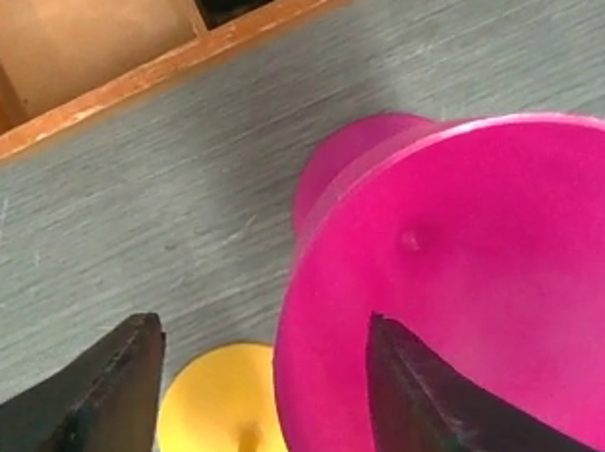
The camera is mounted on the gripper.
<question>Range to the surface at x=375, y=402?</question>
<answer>Depth: 11.3 cm.</answer>
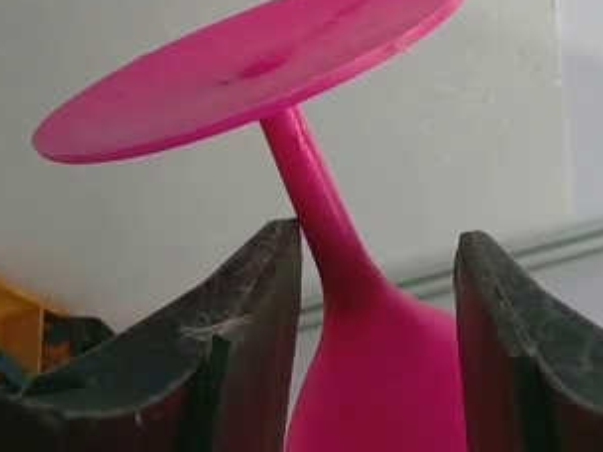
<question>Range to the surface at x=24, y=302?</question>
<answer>Depth: 77.6 cm.</answer>
